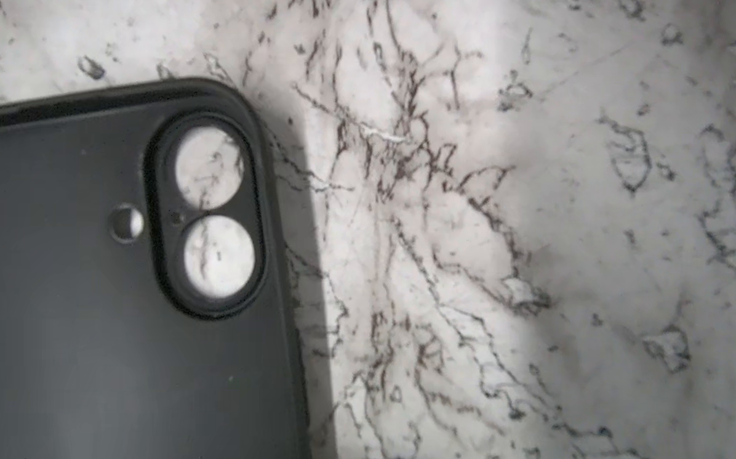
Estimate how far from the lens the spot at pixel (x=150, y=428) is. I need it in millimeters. roughly 97mm
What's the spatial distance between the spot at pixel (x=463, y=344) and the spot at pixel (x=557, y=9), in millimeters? roughly 73mm
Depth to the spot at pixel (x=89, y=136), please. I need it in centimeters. roughly 9.9cm
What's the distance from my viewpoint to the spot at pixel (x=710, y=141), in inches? roughly 4.4in
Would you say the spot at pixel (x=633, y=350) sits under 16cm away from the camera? yes
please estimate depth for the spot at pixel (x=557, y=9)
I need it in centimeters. roughly 11.2cm
